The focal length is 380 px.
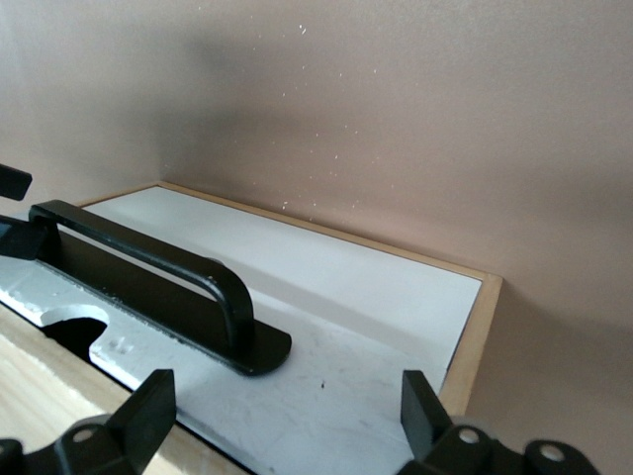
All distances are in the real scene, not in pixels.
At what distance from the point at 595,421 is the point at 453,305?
142 millimetres

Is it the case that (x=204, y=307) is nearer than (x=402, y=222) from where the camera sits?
Yes

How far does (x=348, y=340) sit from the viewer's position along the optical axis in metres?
0.174

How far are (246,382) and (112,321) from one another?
0.239ft

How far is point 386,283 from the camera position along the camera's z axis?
0.237m

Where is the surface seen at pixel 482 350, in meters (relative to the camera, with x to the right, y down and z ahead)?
(0.081, 0.055, 0.189)

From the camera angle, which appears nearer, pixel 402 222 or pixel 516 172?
pixel 516 172

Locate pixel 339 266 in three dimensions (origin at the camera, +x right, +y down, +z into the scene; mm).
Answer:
(14, 18, 254)

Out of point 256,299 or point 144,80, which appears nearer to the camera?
point 256,299

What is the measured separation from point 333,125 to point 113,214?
0.190 metres

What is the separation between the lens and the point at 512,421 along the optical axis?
0.288 metres

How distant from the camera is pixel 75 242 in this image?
220mm

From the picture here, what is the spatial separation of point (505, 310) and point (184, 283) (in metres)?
0.207

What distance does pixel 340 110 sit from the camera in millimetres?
268

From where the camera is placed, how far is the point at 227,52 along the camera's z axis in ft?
0.979

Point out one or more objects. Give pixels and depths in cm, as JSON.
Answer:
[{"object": "handle", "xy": [152, 249], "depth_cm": 16.1}, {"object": "panel", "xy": [345, 297], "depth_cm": 22.1}]

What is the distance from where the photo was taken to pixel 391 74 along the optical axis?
0.790 feet

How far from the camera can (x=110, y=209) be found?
32.0 cm
